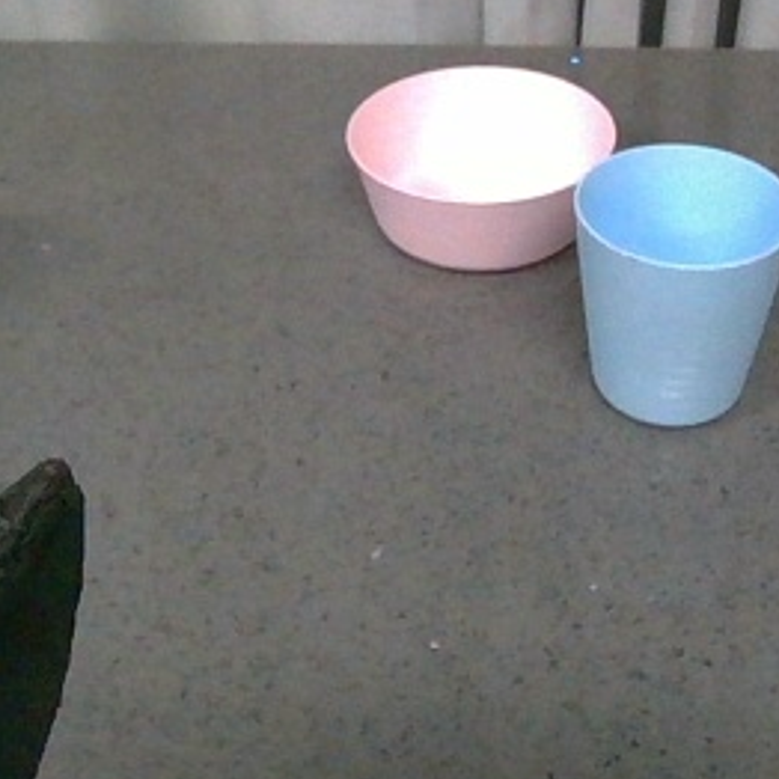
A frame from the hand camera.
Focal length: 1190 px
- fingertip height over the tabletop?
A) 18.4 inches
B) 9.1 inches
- B
